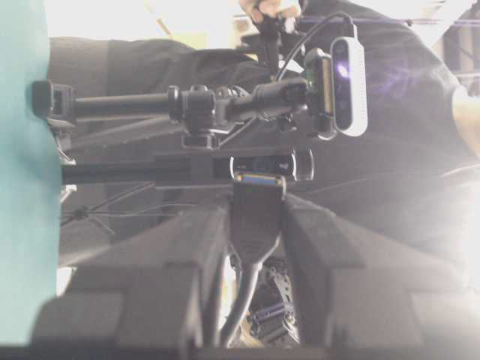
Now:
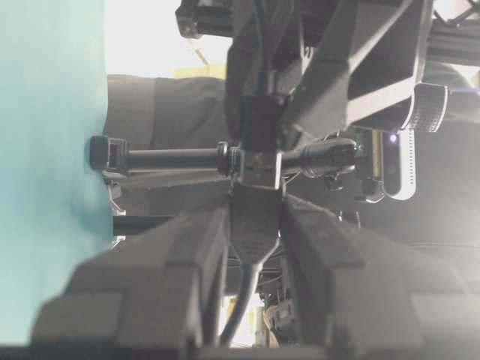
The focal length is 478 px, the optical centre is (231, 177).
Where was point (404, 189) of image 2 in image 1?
[356, 123]
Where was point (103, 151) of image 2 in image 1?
[47, 96]
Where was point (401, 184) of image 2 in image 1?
[353, 118]
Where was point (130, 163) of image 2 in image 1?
[77, 111]
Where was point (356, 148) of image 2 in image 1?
[308, 85]
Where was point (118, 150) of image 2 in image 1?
[64, 97]
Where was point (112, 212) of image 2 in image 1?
[60, 161]
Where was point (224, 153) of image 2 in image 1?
[175, 98]
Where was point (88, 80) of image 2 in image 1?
[26, 23]
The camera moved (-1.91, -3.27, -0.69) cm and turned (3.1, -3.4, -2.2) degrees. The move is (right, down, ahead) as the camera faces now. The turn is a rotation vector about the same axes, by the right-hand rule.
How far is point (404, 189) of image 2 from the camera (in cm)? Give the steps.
In image 1: (356, 123)
Lens distortion: small
With the camera's turn undone = (356, 123) rotated by (-3.1, 3.4, 2.2) degrees = (388, 154)
Shift in y = 154 - 189 = -35 px
Pixels from centre = 154 - 177 = -23 px
Depth = (focal length · move down - pixels from centre · move ahead) / shift = (478 · (-3.27) - (-23) · (-0.69)) / (-35) = (-1563.06 - 15.87) / (-35) = -1578.93 / (-35) = 45.1 cm
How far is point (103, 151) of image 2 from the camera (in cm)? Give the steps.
In image 1: (47, 96)
Lens distortion: small
With the camera's turn undone = (47, 96) rotated by (-3.1, 3.4, 2.2) degrees = (83, 118)
Shift in y = 118 - 151 = -33 px
Pixels from centre = 118 - 177 = -59 px
Depth = (focal length · move down - pixels from centre · move ahead) / shift = (478 · (-3.27) - (-59) · (-0.69)) / (-33) = (-1563.06 - 40.71) / (-33) = -1603.77 / (-33) = 48.6 cm
